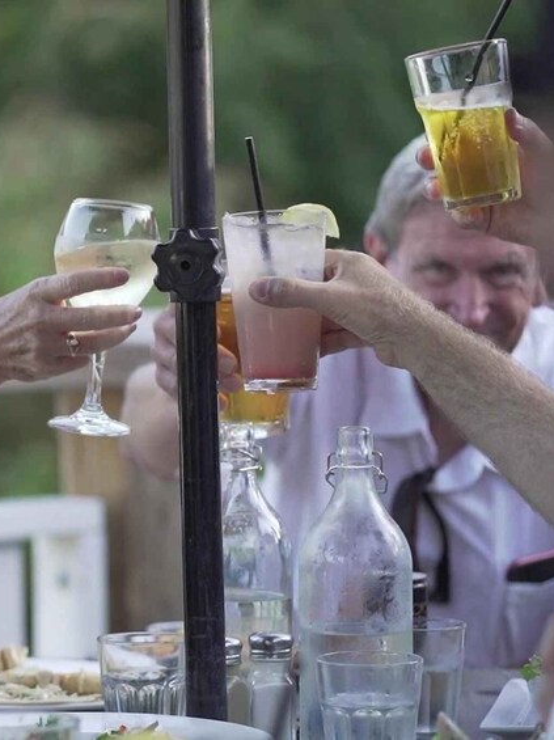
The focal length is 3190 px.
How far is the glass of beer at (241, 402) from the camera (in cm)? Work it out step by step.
Edge pixels: (228, 287), (233, 437)
Real span ≈ 13.5 cm
Apparent span = √((233 - 228)² + (437 - 287)²) = 150 px
Depth = focal length × real span / apparent span = 3190 × 13.5 / 150 = 287.1 cm
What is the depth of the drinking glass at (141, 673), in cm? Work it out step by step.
Edge pixels: (100, 673), (183, 673)
Real span ≈ 6.9 cm
Apparent span = 183 - 100 = 83 px
Depth = focal length × real span / apparent span = 3190 × 6.9 / 83 = 265.2 cm
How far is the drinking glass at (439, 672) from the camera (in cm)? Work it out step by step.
Edge pixels: (431, 618), (431, 739)
Real span ≈ 10.2 cm
Apparent span = 739 - 618 = 121 px
Depth = focal length × real span / apparent span = 3190 × 10.2 / 121 = 268.9 cm
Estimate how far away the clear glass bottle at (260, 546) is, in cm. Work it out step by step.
Edge pixels: (243, 425), (246, 641)
Real span ≈ 18.8 cm
Apparent span = √((246 - 243)² + (641 - 425)²) = 216 px
Depth = focal length × real span / apparent span = 3190 × 18.8 / 216 = 277.6 cm
